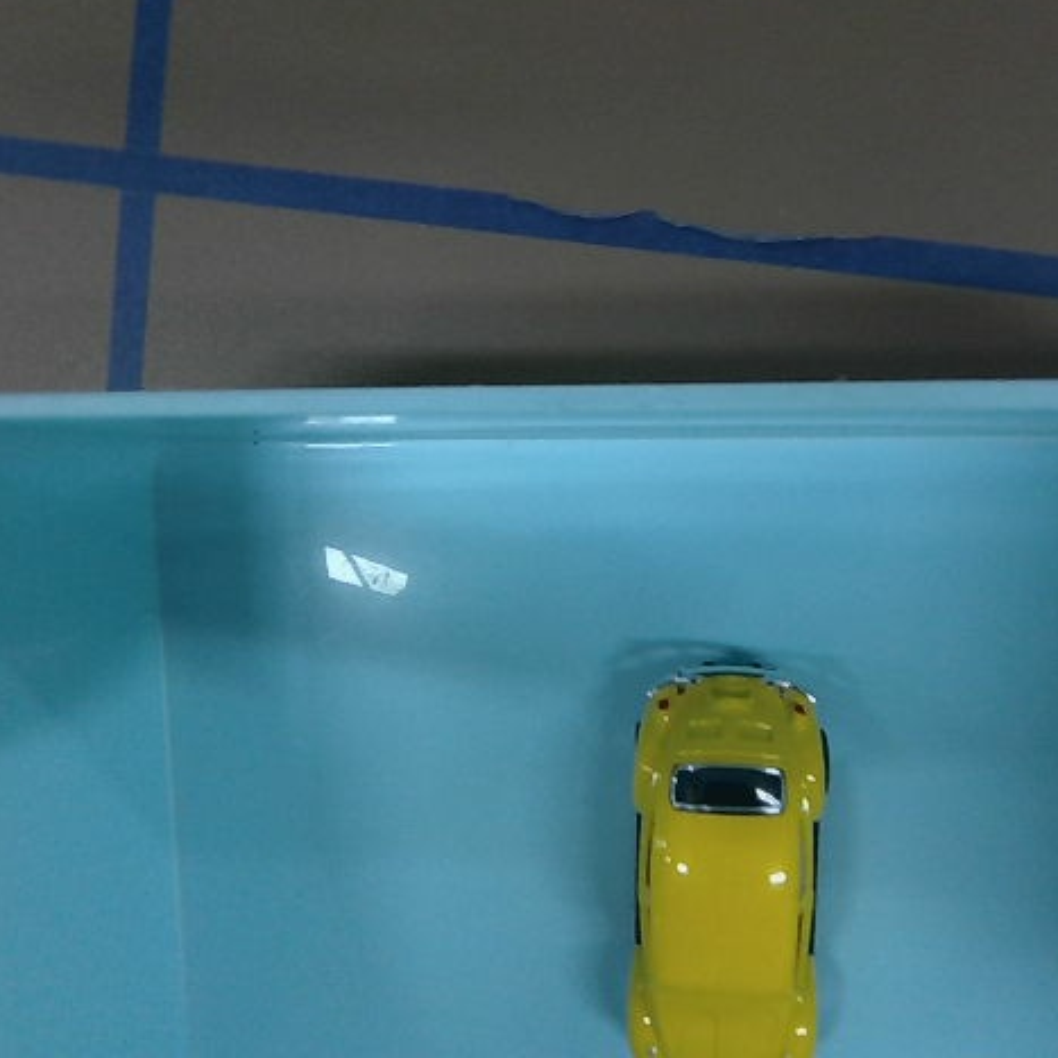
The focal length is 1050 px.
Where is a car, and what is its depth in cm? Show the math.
Position in the image: (732, 757)
Edges: (636, 859), (817, 863)
Apparent span = sqrt((817 - 636)**2 + (863 - 859)**2) = 181 px
Actual span ~ 4.1 cm
Distance from the camera = focal length * actual span / apparent span = 1050 * 4.1 / 181 = 23.8 cm
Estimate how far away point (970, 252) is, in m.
0.262
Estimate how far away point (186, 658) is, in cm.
29.0
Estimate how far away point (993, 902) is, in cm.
27.1
